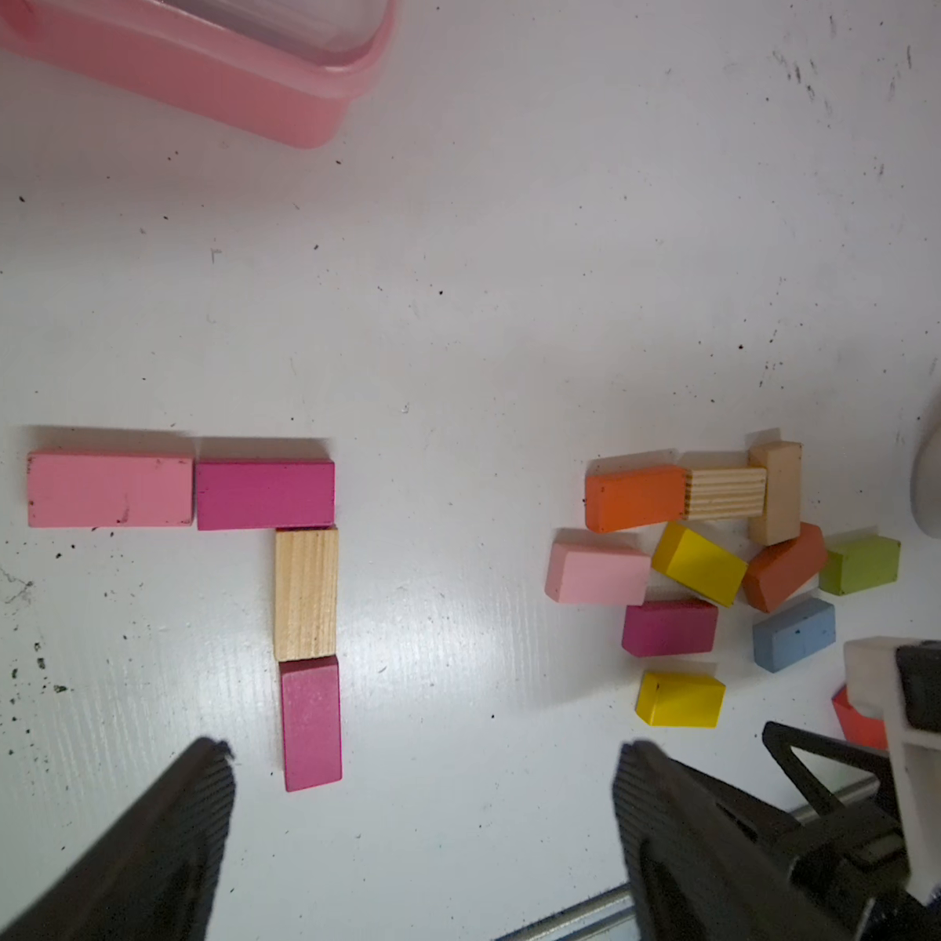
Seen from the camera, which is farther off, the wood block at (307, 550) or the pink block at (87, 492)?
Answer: wood block
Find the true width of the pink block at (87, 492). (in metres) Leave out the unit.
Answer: 0.028
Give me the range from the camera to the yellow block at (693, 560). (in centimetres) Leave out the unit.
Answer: 31.9
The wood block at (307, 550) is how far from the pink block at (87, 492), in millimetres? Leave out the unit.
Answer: 92
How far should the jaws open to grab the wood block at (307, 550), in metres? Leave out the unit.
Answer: 0.029
